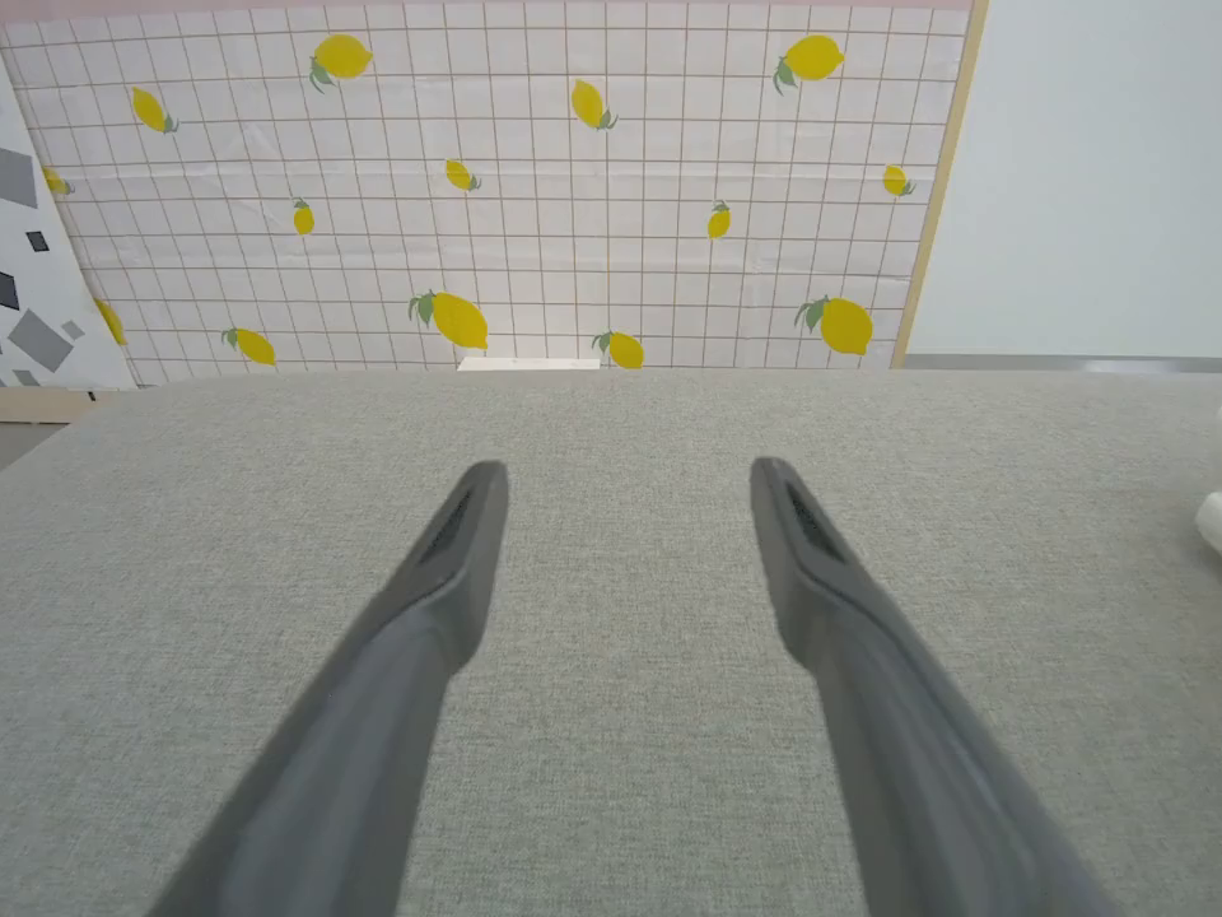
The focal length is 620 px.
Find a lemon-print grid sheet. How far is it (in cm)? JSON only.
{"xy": [307, 201], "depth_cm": 88.0}
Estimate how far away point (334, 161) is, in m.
0.849
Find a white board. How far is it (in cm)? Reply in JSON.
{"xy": [1184, 220], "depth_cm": 101.5}
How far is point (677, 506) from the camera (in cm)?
30.6
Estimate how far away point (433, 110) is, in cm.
81.2
